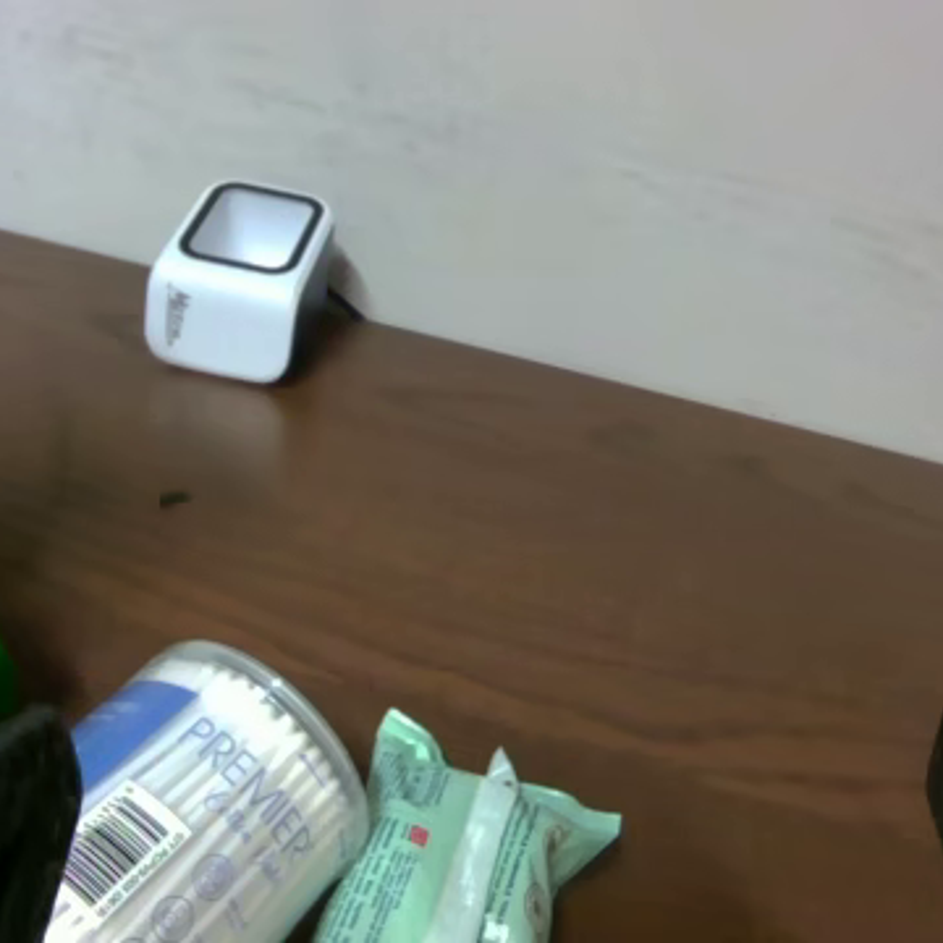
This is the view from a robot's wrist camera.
* **the white cube scanner located at (237, 289) offset from gripper (L/R) (centimetres; positive means right):** -14.7
* **the white cube scanner located at (237, 289) forward distance from tips along the approach axis (centimetres):** 41.5
* **end effector tip to the mint wipes pack located at (485, 839) distance (centimetres):** 16.2
